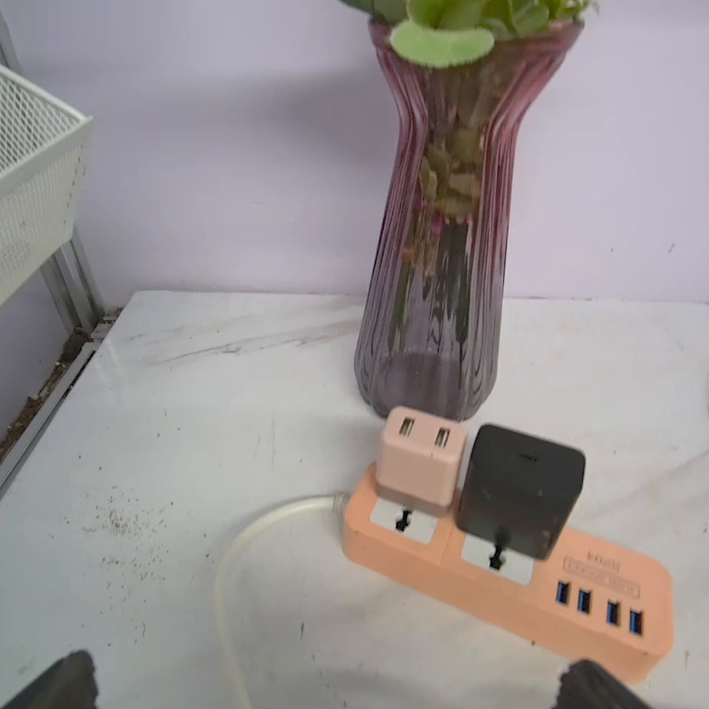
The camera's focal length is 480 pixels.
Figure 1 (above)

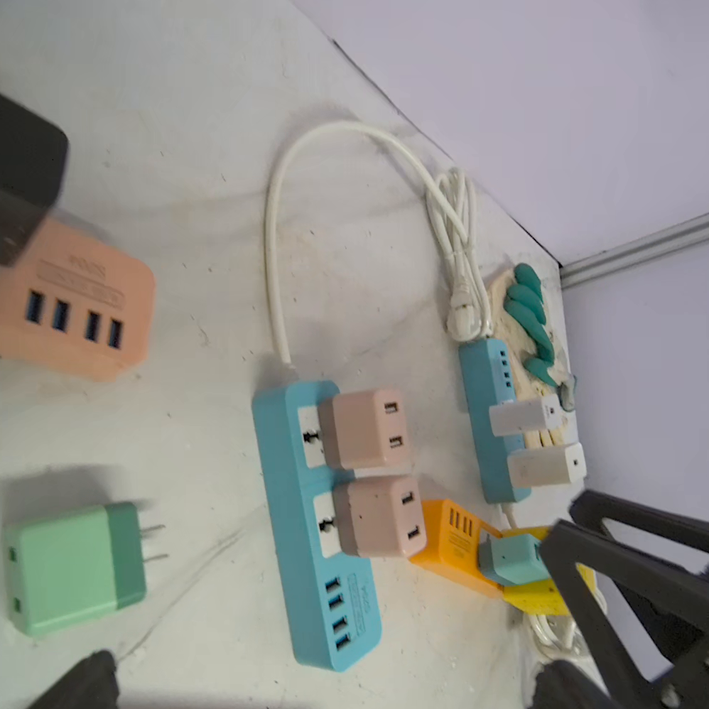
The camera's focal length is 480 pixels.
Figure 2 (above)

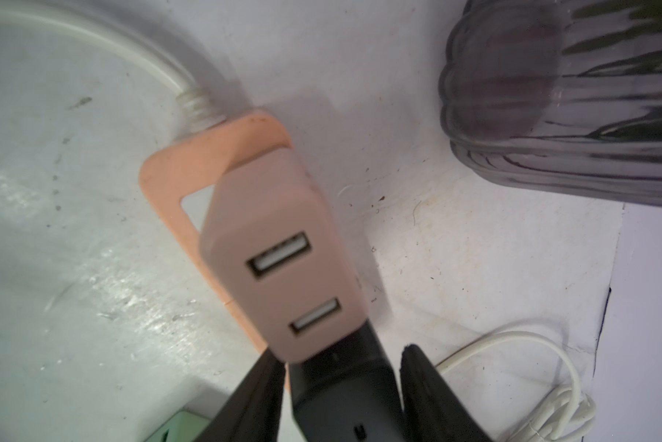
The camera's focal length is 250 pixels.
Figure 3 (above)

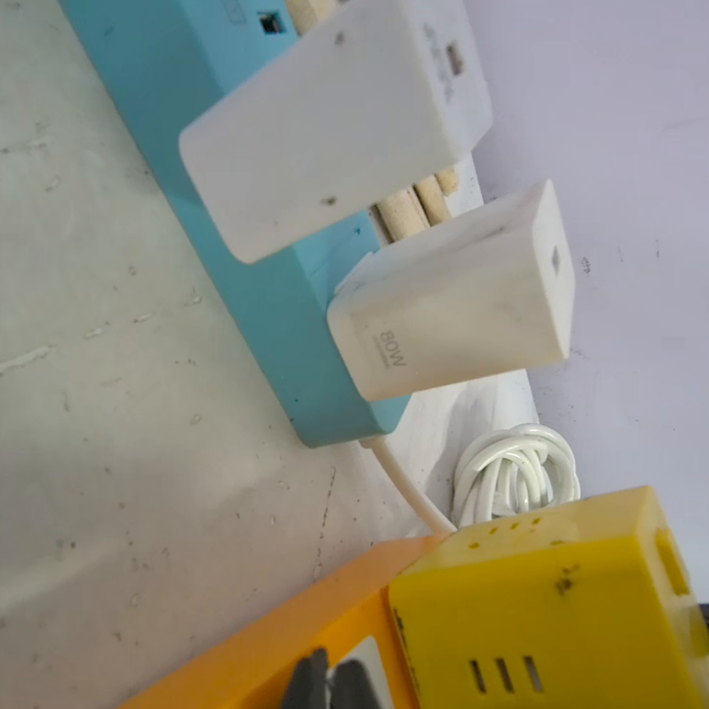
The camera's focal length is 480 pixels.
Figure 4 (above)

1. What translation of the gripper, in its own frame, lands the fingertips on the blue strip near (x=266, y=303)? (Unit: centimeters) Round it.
Left by 2 cm / up by 5 cm / forward by 8 cm.
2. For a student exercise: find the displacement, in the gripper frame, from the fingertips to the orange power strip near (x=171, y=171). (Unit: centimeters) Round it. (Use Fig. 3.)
Left by 5 cm / up by 7 cm / forward by 1 cm.
